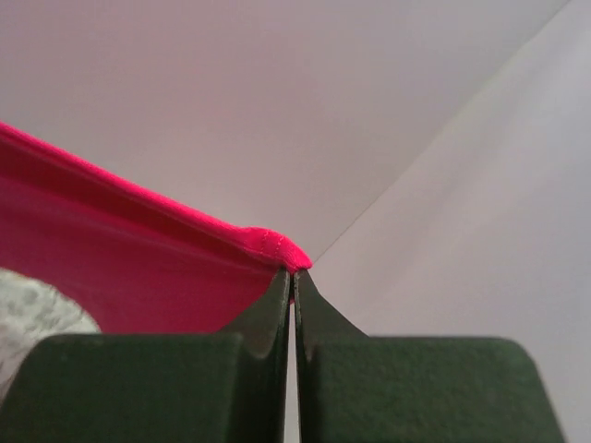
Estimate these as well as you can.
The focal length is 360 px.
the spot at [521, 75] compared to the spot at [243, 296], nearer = spot at [243, 296]
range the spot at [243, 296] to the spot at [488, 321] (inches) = 13.9
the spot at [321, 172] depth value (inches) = 28.4
